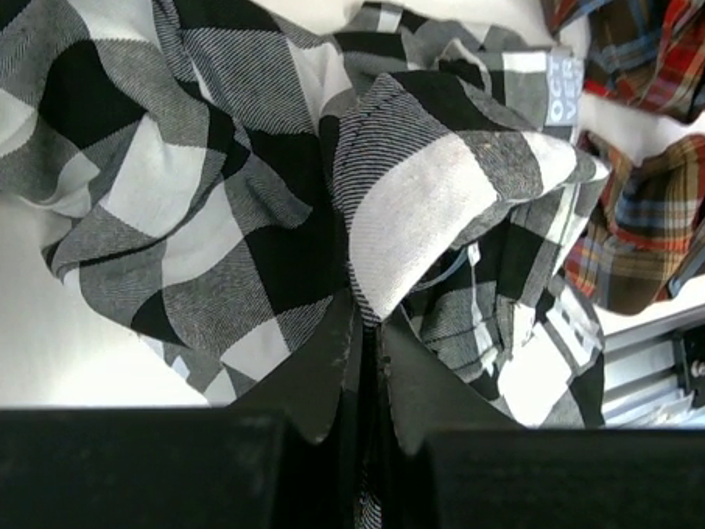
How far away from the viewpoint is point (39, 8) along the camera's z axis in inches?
7.87

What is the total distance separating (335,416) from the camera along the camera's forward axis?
0.246 ft

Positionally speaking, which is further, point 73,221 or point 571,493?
point 73,221

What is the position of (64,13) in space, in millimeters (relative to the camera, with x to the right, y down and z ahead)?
(-99, -87, 204)

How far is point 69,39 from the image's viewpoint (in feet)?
0.695

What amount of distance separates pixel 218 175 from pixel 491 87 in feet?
0.729

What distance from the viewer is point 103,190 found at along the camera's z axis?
251 millimetres

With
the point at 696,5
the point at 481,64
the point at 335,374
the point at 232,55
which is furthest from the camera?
the point at 696,5

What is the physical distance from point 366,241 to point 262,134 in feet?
0.349

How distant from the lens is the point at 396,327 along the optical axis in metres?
0.115

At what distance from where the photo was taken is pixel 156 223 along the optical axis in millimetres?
250

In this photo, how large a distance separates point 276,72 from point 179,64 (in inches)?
1.44

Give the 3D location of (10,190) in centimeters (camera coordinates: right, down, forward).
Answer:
(-14.1, -3.1, 24.9)

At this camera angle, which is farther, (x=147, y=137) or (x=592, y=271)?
(x=592, y=271)

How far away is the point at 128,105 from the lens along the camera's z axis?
22.7 centimetres

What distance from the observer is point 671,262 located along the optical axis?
1.528 feet

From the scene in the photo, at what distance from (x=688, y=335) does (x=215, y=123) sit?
1.519ft

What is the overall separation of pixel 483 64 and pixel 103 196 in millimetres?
245

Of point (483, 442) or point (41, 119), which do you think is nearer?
point (483, 442)

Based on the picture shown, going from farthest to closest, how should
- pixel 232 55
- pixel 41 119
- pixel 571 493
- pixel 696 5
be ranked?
pixel 696 5 → pixel 41 119 → pixel 232 55 → pixel 571 493

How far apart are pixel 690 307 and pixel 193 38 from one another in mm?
497

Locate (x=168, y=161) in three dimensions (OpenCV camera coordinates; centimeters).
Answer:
(-7.2, -4.1, 23.6)

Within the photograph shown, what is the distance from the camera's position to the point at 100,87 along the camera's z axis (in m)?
0.223
